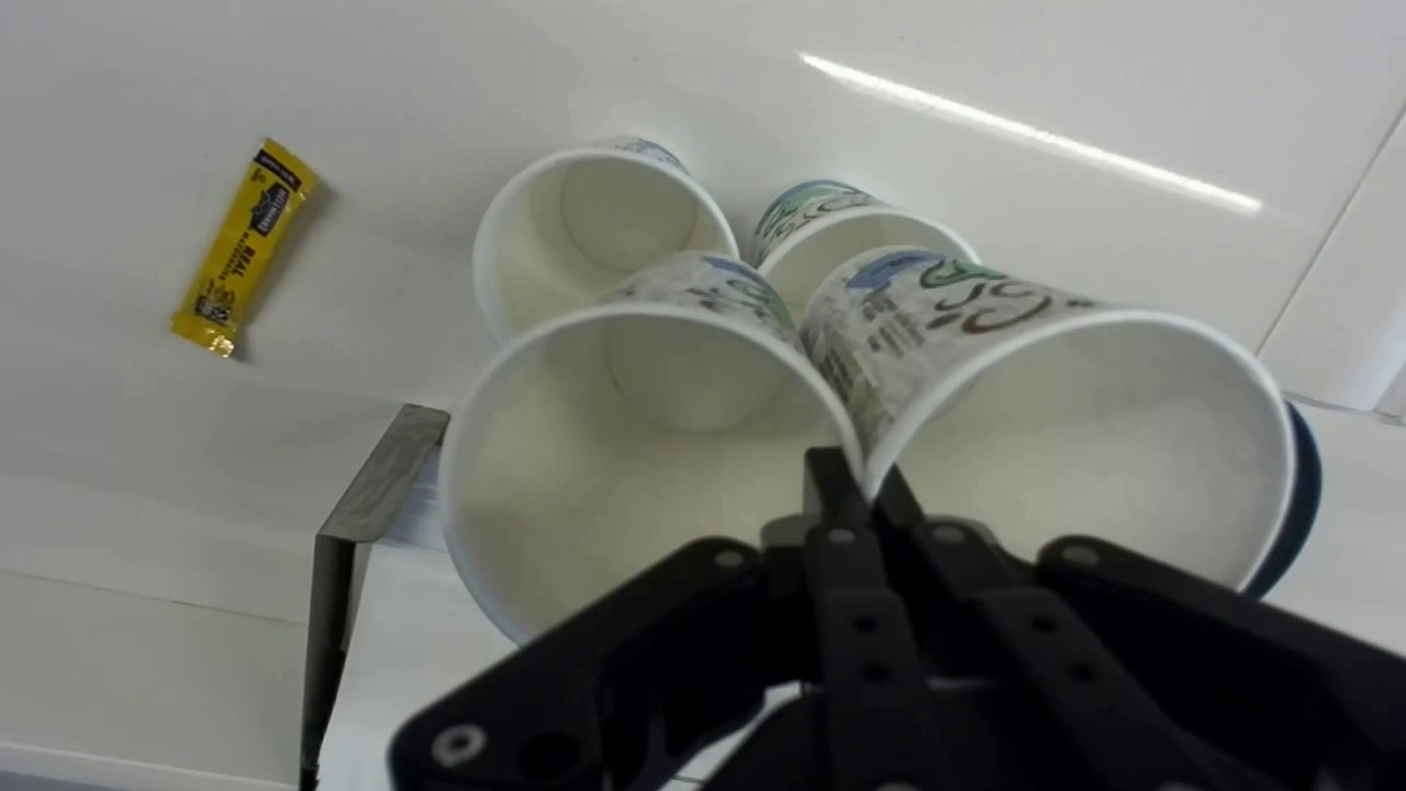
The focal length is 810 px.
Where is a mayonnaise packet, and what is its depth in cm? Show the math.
Pixel: (280, 182)
Edge pixels: (218, 234), (269, 260)
Apparent span = √((269 - 218)² + (260 - 234)²) = 57 px
Physical span ≈ 2.5 cm
Distance from the camera = focal length · physical span / apparent span = 810 · 2.5 / 57 = 35.5 cm
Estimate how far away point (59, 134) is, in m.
0.34
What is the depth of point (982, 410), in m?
0.22
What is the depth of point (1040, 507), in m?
0.20
